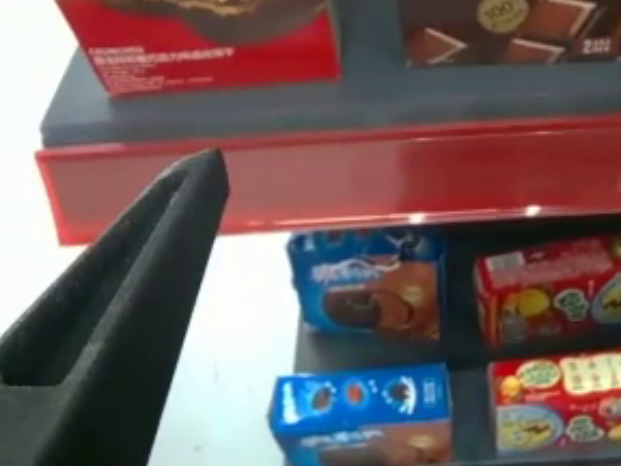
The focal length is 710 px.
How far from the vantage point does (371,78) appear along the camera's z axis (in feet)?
0.946

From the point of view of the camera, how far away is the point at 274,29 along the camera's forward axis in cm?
27.1

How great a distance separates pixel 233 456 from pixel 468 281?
0.644 m

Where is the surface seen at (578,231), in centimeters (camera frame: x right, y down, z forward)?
(24.3, -0.1, 60.4)

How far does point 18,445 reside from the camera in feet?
0.259

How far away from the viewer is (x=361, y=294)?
0.654 m

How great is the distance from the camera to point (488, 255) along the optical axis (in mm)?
615

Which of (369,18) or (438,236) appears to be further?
(438,236)

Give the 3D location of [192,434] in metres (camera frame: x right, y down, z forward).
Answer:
(-0.182, 0.327, 1.201)

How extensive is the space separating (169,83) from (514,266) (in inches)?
15.47

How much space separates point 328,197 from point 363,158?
0.075 feet

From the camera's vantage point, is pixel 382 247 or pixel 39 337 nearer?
pixel 39 337

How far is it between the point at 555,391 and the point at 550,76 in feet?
1.087

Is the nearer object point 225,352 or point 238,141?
point 238,141

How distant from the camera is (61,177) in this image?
0.317 meters

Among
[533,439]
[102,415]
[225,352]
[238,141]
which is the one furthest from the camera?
[225,352]

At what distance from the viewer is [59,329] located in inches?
3.75

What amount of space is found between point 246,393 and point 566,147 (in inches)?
40.64

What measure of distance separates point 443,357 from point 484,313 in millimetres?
63

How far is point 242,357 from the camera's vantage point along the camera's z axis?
1.271 m

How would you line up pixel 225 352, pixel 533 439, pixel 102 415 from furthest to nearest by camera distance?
pixel 225 352 > pixel 533 439 > pixel 102 415

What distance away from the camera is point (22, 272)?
4.815 feet

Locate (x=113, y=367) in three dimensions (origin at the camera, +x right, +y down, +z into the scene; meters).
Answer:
(-0.024, 0.017, 0.093)
